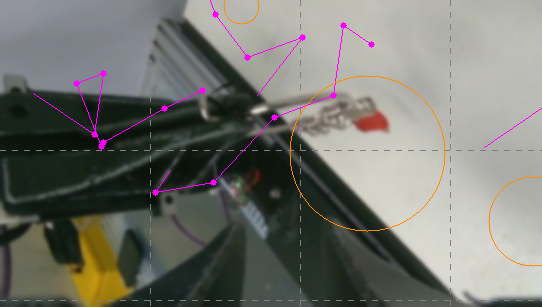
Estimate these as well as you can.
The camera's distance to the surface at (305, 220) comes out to 49.5 cm.
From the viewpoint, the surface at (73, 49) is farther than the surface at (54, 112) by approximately 43.8 cm.
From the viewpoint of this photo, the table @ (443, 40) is 35.6 cm away.
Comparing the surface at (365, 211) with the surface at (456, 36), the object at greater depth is the surface at (365, 211).
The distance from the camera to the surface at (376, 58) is 40.6 cm.
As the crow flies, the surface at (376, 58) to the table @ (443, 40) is 6.9 cm.
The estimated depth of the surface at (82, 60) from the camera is 66.0 cm.
